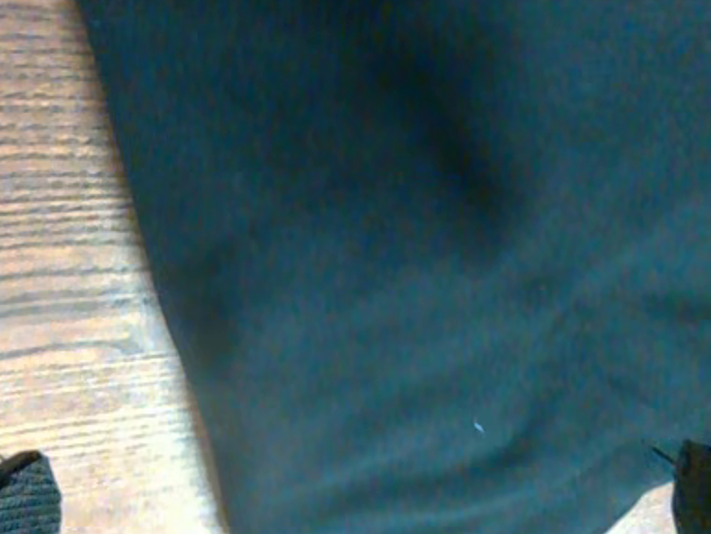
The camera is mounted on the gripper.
[request] Quick one: fingertip distance to the dark garment seen at (475, 211)?
[reply] 7.7 centimetres
